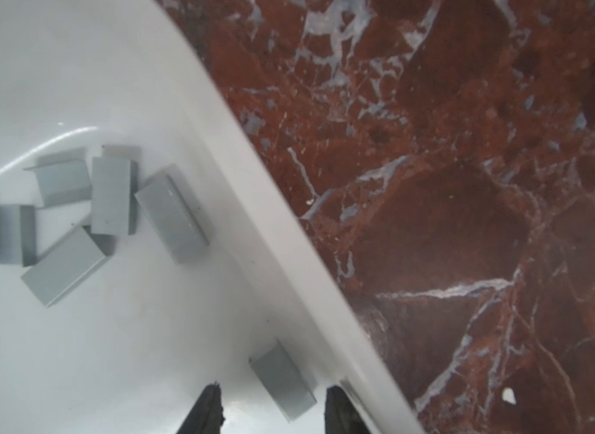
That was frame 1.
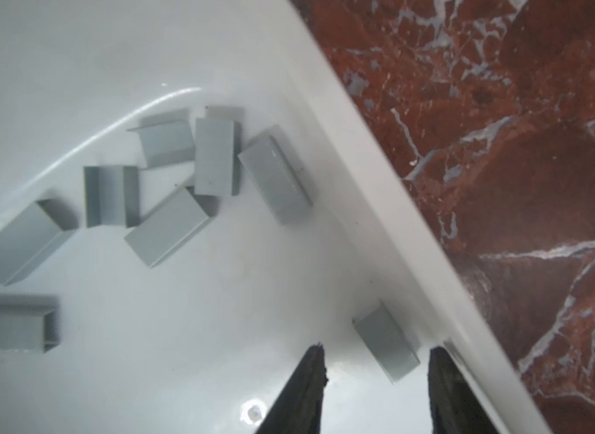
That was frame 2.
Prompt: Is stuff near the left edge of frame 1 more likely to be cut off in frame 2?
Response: no

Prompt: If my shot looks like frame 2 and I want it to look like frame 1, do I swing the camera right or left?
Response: right

